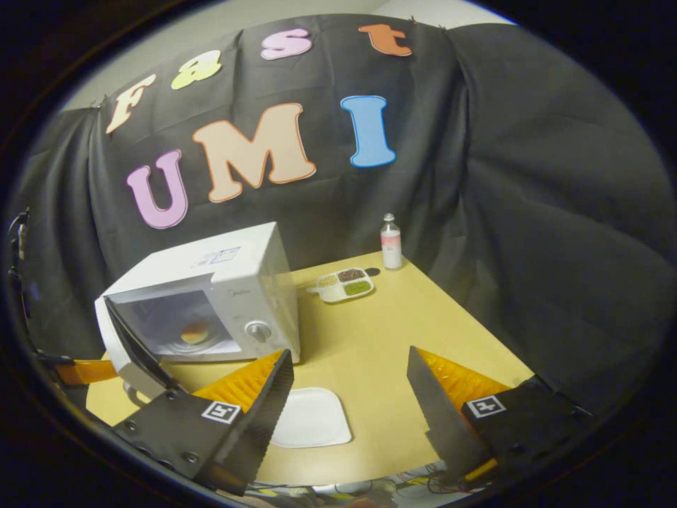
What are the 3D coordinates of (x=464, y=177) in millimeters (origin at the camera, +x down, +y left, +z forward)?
(-349, -495, 744)

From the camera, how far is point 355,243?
0.791m

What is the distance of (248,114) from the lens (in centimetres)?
54.4

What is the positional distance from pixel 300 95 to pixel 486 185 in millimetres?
732

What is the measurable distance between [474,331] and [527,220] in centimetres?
47.2

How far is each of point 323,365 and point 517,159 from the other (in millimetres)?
852

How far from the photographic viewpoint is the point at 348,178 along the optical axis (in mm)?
697

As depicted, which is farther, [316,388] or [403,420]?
[316,388]

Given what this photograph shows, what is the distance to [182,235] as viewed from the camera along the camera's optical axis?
2.135 ft

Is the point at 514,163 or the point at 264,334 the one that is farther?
the point at 514,163

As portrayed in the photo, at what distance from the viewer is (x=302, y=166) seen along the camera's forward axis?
0.652 metres

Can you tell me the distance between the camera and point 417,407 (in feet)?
0.847

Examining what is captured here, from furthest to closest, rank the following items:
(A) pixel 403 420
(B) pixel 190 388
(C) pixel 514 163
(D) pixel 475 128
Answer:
(D) pixel 475 128
(C) pixel 514 163
(B) pixel 190 388
(A) pixel 403 420

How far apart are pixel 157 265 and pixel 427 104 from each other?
1.004m

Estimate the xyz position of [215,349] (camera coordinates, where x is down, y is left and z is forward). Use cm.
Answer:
(23.0, 26.8, 39.1)

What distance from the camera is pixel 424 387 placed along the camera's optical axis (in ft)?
0.319

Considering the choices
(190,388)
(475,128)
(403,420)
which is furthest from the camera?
(475,128)

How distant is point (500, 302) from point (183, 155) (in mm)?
1312

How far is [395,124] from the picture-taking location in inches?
25.24

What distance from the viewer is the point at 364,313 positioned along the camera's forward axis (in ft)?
1.690

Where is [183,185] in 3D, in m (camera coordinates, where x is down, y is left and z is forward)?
(-0.261, 0.517, 0.589)

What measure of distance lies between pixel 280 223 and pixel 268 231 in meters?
0.242

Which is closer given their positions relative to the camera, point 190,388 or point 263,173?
point 190,388
